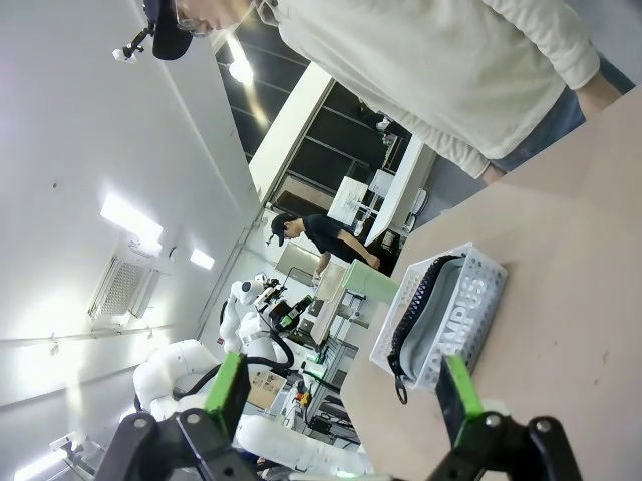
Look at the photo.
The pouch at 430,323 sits 49.4 centimeters from the camera.
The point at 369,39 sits 53.4 centimeters from the camera.
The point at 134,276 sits 363.2 centimeters from the camera.
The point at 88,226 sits 268.6 centimeters from the camera.
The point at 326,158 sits 521.7 centimeters from the camera.
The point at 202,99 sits 341.1 centimeters from the camera.
